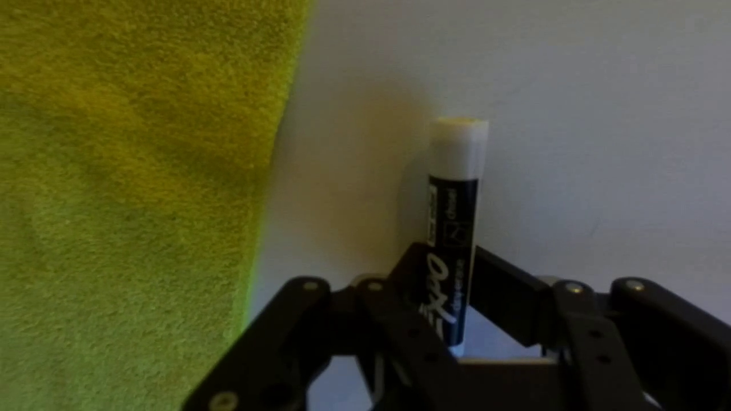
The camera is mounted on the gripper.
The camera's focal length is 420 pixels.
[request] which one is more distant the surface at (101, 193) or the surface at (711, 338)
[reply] surface at (101, 193)
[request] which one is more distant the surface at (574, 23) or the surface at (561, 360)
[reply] surface at (574, 23)
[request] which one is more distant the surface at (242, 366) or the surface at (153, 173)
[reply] surface at (153, 173)
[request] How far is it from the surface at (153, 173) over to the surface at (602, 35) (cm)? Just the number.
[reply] 17
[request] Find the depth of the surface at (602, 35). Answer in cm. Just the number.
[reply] 14
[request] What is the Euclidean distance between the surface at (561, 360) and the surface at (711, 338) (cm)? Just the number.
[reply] 4
